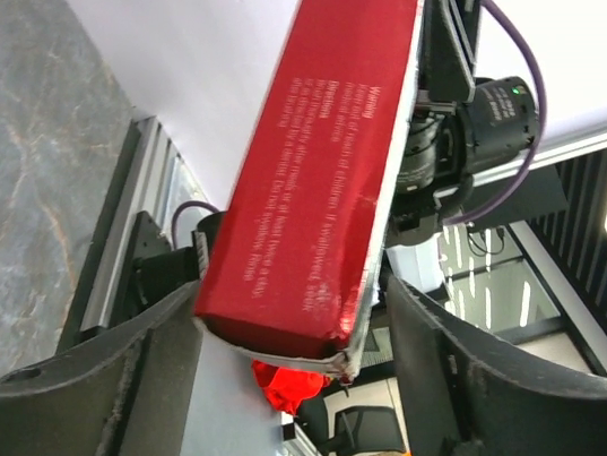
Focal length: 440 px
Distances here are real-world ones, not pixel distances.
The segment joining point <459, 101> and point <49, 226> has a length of 33.0 cm.
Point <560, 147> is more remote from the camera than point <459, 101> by 56.4 cm.
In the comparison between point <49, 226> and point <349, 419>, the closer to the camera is point <49, 226>.
